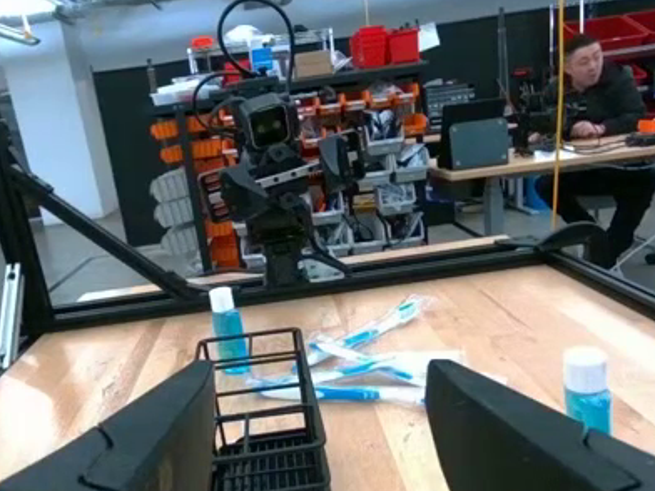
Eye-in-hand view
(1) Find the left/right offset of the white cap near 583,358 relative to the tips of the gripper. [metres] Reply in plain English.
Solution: The horizontal offset in the image from the tool tip to the white cap near 583,358 is 0.172 m right.
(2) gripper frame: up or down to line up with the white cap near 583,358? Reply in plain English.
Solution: To aim directly at the white cap near 583,358, the end effector must shift, in its own frame, down.
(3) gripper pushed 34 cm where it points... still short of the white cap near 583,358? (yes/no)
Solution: no
